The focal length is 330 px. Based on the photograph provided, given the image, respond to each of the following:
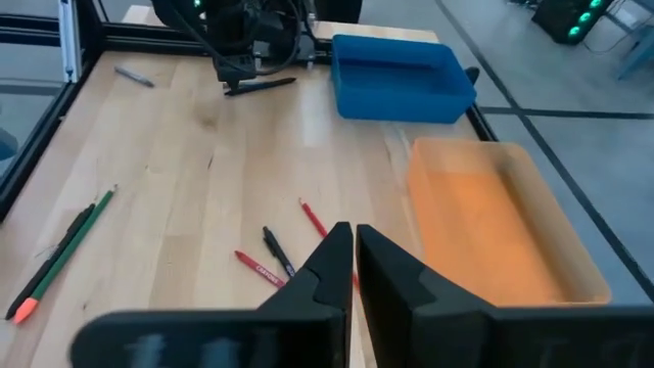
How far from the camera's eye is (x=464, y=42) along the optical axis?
2.801 meters

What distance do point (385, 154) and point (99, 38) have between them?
575 mm

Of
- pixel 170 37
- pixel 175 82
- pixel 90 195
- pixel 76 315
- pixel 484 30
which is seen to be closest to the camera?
pixel 76 315

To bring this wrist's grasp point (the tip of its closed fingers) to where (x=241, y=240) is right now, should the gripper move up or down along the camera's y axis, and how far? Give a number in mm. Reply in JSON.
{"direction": "down", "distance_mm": 58}

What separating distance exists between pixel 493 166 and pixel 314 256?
553mm

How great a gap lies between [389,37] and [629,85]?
3055mm

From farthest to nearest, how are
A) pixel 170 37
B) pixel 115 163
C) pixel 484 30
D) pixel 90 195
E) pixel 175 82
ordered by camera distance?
1. pixel 484 30
2. pixel 170 37
3. pixel 175 82
4. pixel 115 163
5. pixel 90 195

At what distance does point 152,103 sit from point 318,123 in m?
0.285

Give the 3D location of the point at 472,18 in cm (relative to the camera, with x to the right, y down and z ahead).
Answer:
(138.9, -154.7, 313.8)

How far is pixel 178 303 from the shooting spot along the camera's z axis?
0.371 metres

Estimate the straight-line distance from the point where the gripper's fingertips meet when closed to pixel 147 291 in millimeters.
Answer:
357

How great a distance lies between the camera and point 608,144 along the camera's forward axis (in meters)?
2.176

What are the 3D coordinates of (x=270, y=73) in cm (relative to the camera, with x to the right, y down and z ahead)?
(-11.1, -21.2, 65.1)

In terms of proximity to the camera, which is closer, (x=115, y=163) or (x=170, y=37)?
(x=115, y=163)

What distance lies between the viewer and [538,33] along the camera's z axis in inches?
123.64

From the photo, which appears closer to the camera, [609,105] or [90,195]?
[90,195]

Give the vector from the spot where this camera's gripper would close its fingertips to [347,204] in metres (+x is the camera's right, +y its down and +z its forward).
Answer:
(0.020, 0.016, 0.380)

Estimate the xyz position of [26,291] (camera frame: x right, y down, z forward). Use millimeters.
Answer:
(-320, 118, 350)

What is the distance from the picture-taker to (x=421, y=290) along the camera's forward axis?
0.064 m

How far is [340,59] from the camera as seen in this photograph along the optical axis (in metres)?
0.699

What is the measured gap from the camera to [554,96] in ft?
8.068

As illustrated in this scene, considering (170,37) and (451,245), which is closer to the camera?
(451,245)

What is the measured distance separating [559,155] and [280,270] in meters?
2.219

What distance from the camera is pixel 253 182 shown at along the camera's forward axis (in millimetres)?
491

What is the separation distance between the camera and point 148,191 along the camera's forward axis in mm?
456

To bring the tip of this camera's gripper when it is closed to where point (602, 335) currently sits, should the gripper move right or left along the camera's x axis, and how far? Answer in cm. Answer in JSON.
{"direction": "right", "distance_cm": 1.9}

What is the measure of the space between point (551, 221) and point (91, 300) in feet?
1.940
